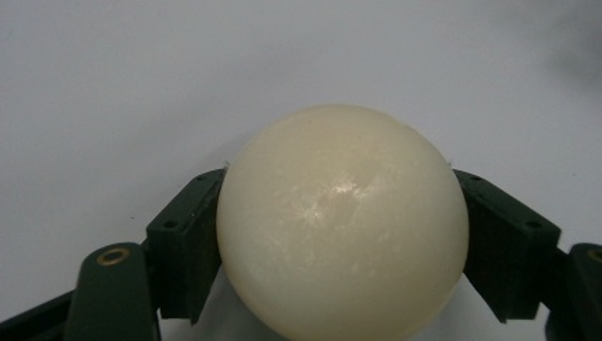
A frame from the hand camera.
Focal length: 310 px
Q1. i need the depth for the cream ball seen at (342, 225)
(Unit: cm)
A1. approximately 6.6 cm

Q2. How far is pixel (181, 115) located from the cream ball seen at (342, 225) in cm?
A2. approximately 9.0 cm

Q3. How much more distant from the viewpoint is pixel (558, 91) than pixel (253, 171) in cm?
A3. approximately 7.0 cm

